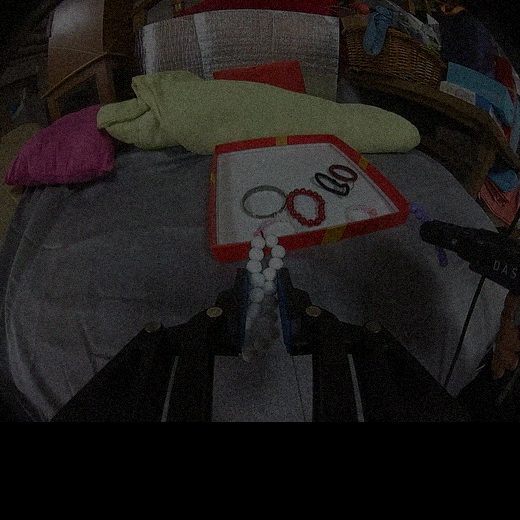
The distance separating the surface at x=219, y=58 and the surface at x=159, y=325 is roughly 41 inches.
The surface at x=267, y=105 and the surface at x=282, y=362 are 17 inches apart.
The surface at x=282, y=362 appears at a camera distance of 5 inches.
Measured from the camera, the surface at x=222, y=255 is 8 inches away.
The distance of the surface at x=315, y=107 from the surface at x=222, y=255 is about 15 inches.
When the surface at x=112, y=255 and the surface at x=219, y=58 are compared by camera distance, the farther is the surface at x=219, y=58.
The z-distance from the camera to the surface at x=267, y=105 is 14 inches.
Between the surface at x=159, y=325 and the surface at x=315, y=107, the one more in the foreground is the surface at x=159, y=325.
